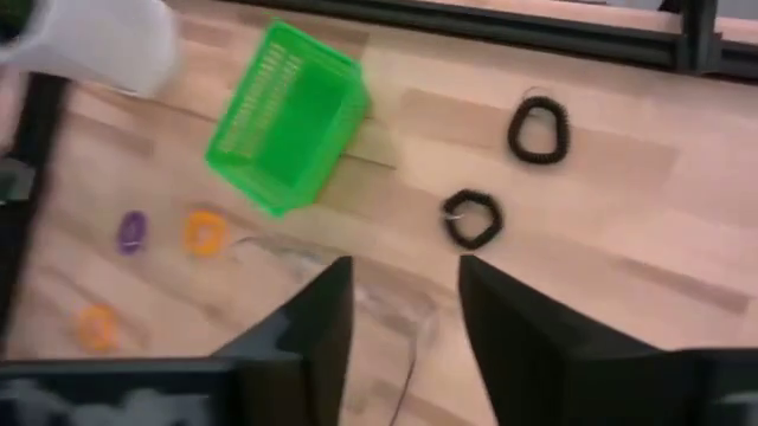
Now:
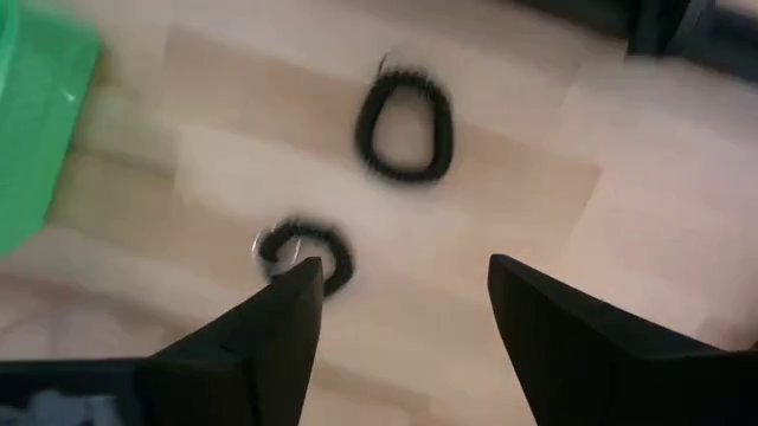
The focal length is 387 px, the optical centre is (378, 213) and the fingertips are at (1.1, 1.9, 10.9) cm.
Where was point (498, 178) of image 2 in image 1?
[602, 159]
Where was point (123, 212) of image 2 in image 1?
[361, 193]
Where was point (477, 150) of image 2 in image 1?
[587, 143]
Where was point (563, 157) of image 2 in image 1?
[647, 144]
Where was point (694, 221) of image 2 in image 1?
out of view
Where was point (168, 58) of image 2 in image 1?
[403, 104]
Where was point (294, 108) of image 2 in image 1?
[470, 125]
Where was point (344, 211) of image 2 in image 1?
[498, 185]
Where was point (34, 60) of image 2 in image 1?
[346, 106]
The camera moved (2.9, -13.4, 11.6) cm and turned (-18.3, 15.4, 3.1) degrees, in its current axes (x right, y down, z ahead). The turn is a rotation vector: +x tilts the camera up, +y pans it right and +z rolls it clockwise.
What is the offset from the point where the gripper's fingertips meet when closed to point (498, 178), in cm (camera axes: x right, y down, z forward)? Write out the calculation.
In image 1: (602, 159)
Lens distortion: small
With the camera's turn undone = (602, 159) rotated by (18.3, -15.4, -3.1) degrees = (487, 26)
Shift in y = 26 − 178 = -152 px
Pixels from centre = 26 − 213 = -187 px
Depth = (focal length × move down − pixels from centre × move ahead) / shift = (387 × (-13.4) − (-187) × 11.6) / (-152) = (-5185.8 − (-2169.2)) / (-152) = -3016.6 / (-152) = 19.8 cm
Right of the camera = (x − centre x) × depth / focal length = (498 − 378) × 19.8 / 387 = 6.1 cm
Down from the camera = (y − centre y) × depth / focal length = (178 − 213) × 19.8 / 387 = -1.8 cm
From the fingertips = (right, down, depth) − fingertips = (6.1, -1.8, 19.8) − (1.1, 1.9, 10.9) = (5.0, -3.7, 8.9) cm
Would the fingertips close on that exact spot? no
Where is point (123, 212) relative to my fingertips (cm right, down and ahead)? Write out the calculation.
In image 1: (361, 193)
Lens distortion: small
With the camera's turn undone = (361, 193) rotated by (18.3, -15.4, -3.1) degrees = (242, 61)
Shift in y = 61 − 212 = -151 px
Pixels from centre = 61 − 213 = -152 px
Depth = (focal length × move down − pixels from centre × move ahead) / shift = (387 × (-13.4) − (-152) × 11.6) / (-151) = (-5185.8 − (-1763.2)) / (-151) = -3422.6 / (-151) = 22.7 cm
Right of the camera = (x − centre x) × depth / focal length = (123 − 378) × 22.7 / 387 = -15.0 cm
Down from the camera = (y − centre y) × depth / focal length = (212 − 213) × 22.7 / 387 = -0.1 cm
From the fingertips = (right, down, depth) − fingertips = (-15.0, -0.1, 22.7) − (1.1, 1.9, 10.9) = (-16.1, -2.0, 11.8) cm
Would the fingertips close on that exact spot? no
